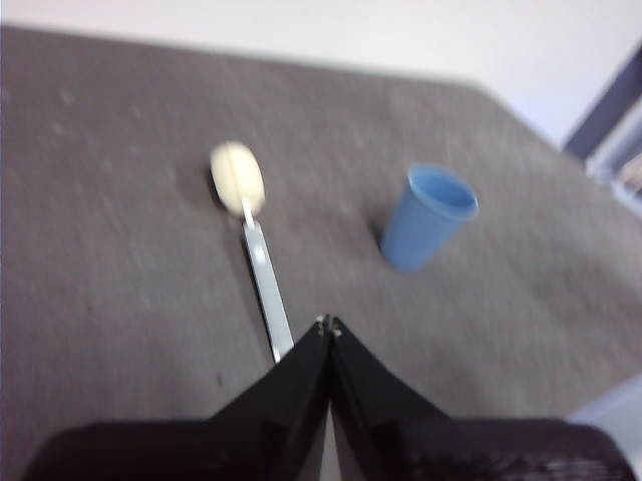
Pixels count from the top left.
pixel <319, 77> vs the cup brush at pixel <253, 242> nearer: cup brush at pixel <253, 242>
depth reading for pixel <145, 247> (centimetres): 44.3
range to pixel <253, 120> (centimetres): 67.7
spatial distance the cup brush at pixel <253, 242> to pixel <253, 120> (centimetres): 27.9
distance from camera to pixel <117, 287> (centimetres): 40.0
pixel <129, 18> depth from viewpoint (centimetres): 69.3
